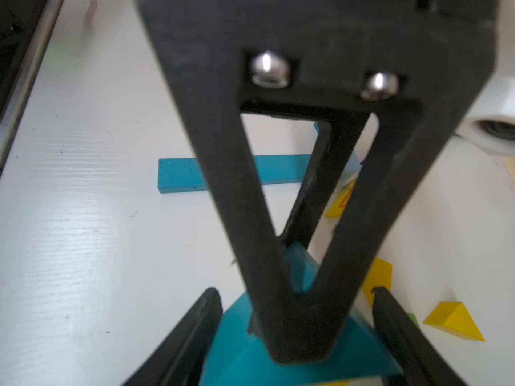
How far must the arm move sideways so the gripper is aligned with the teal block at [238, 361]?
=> 1.6 cm to the left.
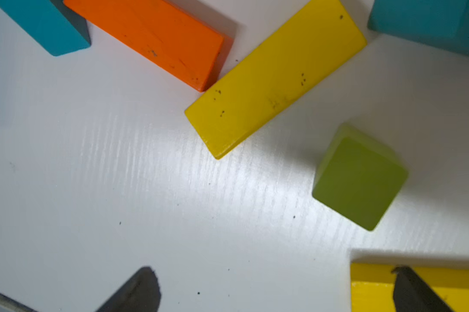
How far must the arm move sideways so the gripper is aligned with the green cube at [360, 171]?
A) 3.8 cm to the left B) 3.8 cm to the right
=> B) 3.8 cm to the right
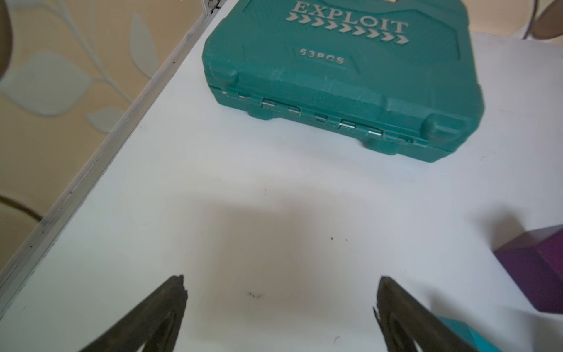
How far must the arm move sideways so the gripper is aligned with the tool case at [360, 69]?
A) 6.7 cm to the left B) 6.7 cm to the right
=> B) 6.7 cm to the right
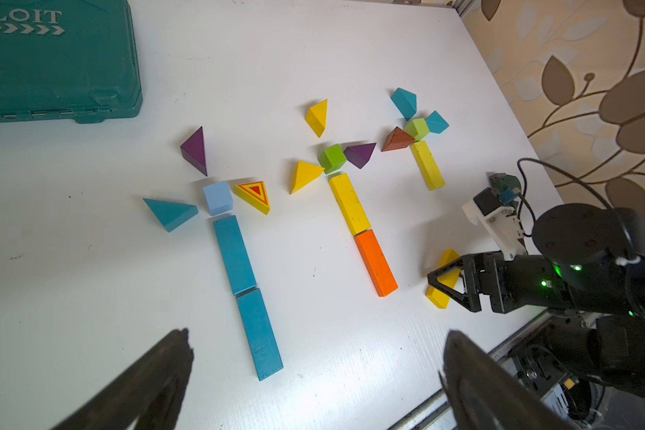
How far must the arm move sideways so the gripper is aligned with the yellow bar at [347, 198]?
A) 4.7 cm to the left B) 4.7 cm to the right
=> B) 4.7 cm to the right
